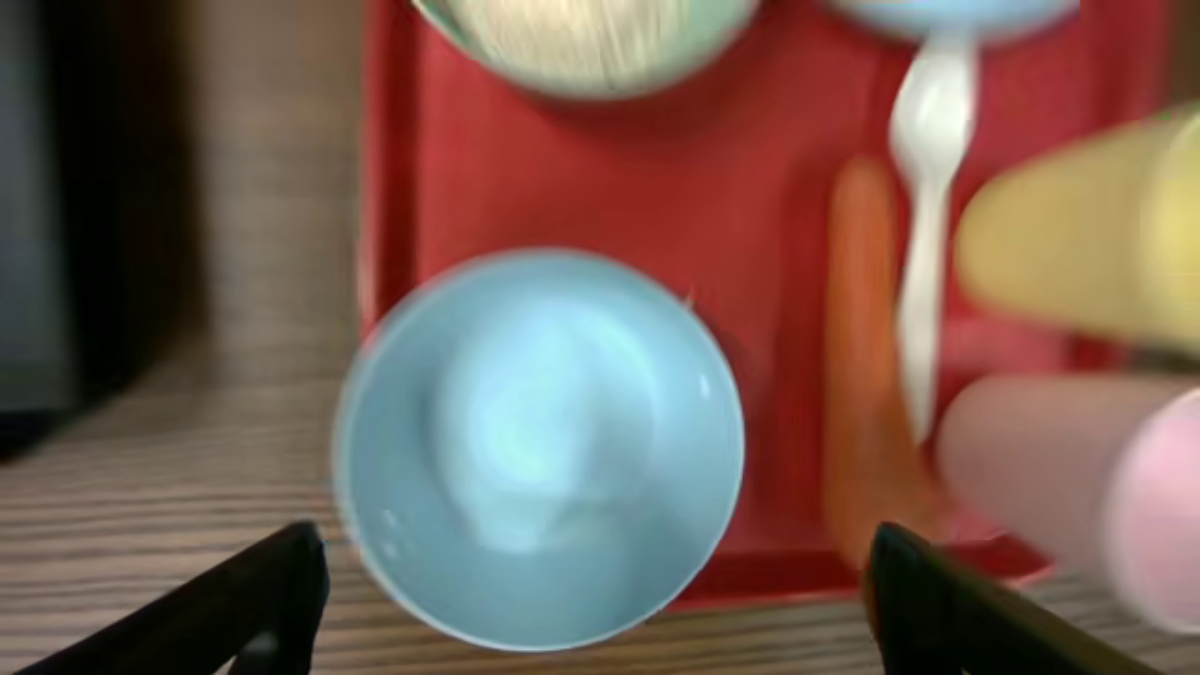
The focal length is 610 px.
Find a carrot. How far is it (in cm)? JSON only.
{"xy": [882, 486], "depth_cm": 21.3}
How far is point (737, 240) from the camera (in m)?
0.233
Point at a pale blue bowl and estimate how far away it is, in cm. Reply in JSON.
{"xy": [539, 450], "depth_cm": 22.3}
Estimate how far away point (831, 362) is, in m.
0.228
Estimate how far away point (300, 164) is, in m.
0.207
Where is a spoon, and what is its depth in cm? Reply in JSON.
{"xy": [940, 90], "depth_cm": 23.1}
